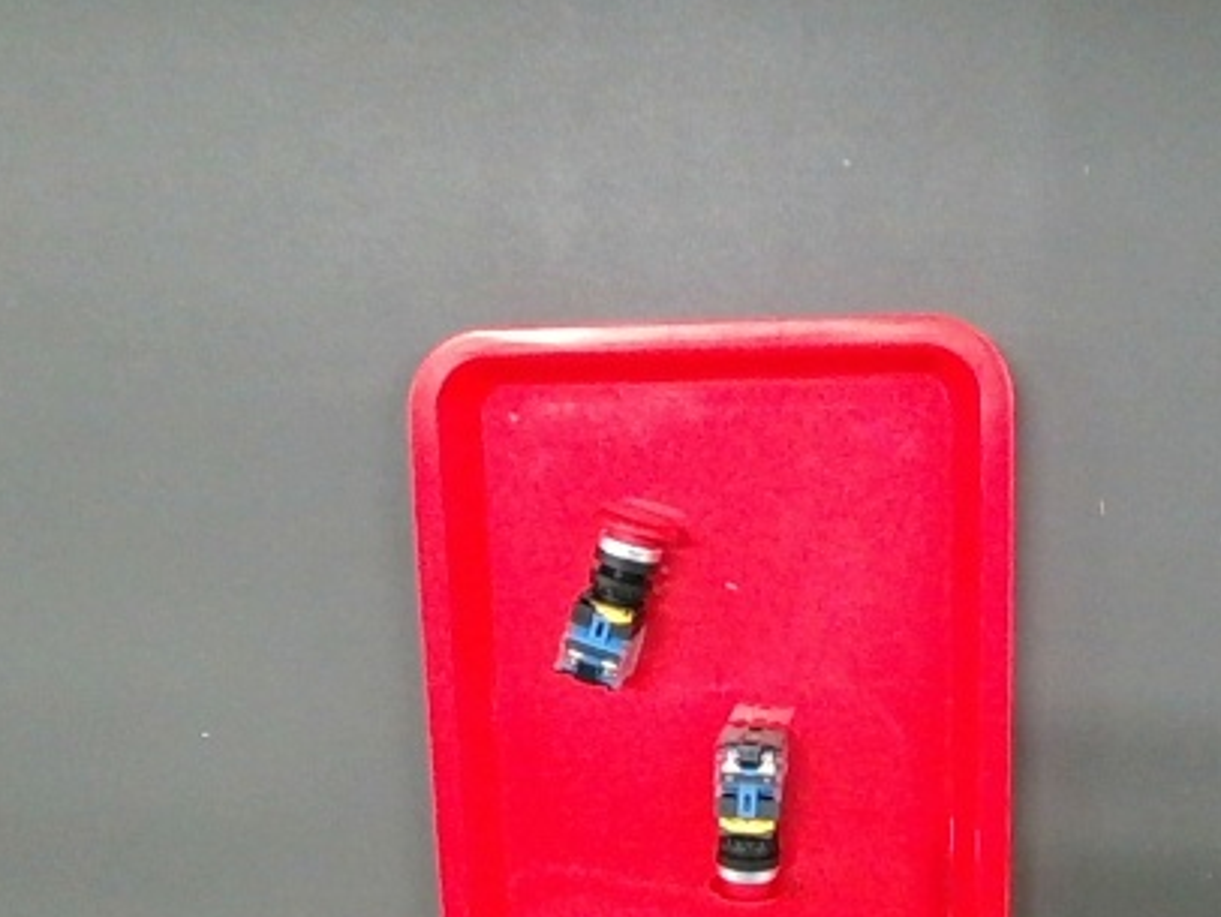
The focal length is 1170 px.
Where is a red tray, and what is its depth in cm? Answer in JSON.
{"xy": [828, 458], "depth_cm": 52.5}
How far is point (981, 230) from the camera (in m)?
0.50
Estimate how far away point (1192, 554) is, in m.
0.51
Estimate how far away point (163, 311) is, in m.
0.55
